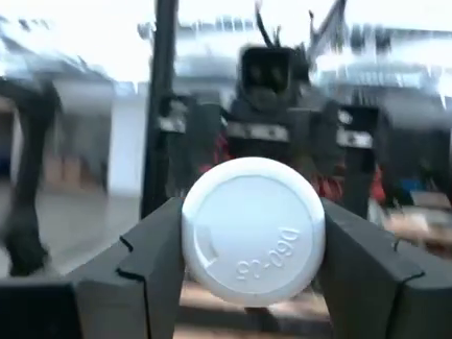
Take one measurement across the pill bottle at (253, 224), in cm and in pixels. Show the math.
Physical size ≈ 4.1 cm
Opposite edges: (253, 158), (253, 307)
Apparent size = 307 - 158 = 149 px
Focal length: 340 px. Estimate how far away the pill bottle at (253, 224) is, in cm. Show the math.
Distance = focal length · physical size / apparent size = 340 · 4.1 / 149 = 9.4 cm
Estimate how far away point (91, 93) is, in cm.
481.3
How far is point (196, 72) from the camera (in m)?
4.087
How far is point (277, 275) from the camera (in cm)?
8.9
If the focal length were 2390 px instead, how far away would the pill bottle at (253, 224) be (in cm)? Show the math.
Distance = focal length · physical size / apparent size = 2390 · 4.1 / 149 = 65.8 cm
